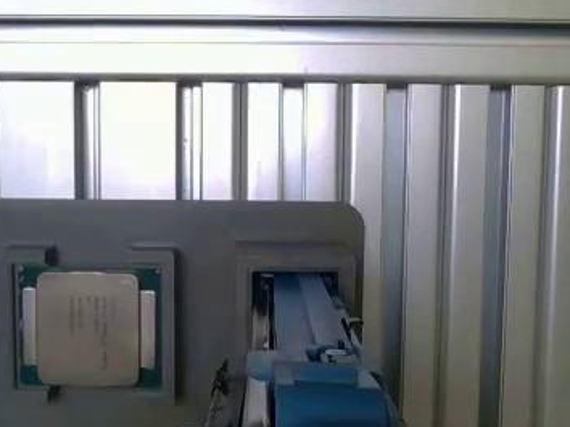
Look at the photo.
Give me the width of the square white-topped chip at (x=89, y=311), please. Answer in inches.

I'd say 1.4 in.

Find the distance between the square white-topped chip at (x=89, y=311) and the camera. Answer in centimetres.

The camera is 22.6 cm from the square white-topped chip at (x=89, y=311).

